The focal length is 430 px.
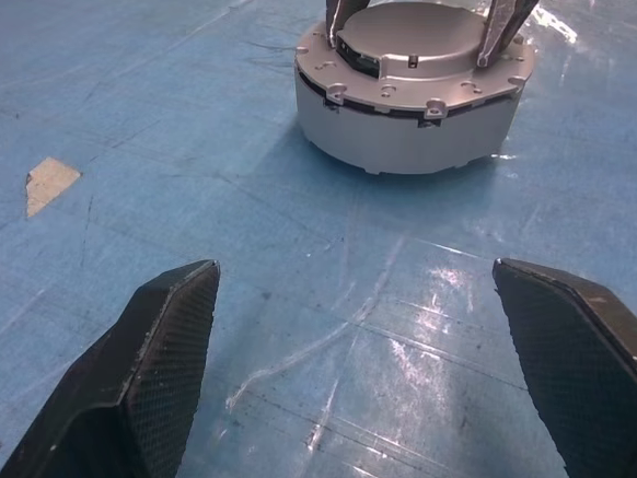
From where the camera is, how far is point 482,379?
126 mm

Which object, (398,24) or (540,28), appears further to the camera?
(540,28)

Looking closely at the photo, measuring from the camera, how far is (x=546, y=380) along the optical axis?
0.082 m

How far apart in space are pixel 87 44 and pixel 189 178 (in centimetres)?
17.0

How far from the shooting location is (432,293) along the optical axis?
14.4 centimetres

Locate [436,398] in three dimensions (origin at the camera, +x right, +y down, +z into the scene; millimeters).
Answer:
(33, 45, 122)

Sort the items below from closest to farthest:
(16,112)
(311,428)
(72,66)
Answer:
(311,428) → (16,112) → (72,66)

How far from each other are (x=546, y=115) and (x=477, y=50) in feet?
0.245

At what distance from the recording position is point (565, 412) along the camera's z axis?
0.249 ft

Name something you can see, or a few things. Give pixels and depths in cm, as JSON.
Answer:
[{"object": "motor housing", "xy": [396, 137], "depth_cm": 15.4}]

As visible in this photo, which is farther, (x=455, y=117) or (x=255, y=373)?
(x=455, y=117)

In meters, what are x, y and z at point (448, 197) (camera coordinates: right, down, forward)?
(0.052, -0.017, 0.173)

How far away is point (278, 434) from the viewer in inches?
4.61

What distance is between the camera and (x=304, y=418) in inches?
4.70

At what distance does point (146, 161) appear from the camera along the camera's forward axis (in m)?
0.194

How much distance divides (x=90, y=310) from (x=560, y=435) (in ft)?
0.455

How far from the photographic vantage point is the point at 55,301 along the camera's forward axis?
0.483 feet

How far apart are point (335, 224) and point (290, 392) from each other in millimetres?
66
